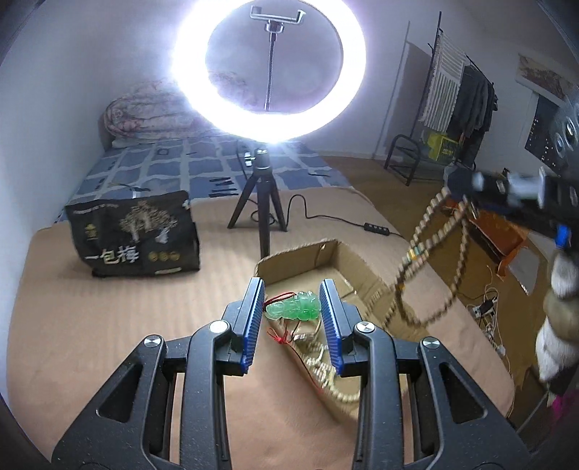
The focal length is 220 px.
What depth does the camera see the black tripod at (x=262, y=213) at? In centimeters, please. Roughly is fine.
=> 37 cm.
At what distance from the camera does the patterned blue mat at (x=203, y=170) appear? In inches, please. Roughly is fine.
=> 27 in.
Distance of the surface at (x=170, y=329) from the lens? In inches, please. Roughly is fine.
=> 11 in.
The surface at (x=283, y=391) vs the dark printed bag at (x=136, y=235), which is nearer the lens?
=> The surface at (x=283, y=391).
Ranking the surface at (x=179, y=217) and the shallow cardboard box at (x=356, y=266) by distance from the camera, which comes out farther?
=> The shallow cardboard box at (x=356, y=266).
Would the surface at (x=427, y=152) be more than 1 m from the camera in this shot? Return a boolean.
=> True
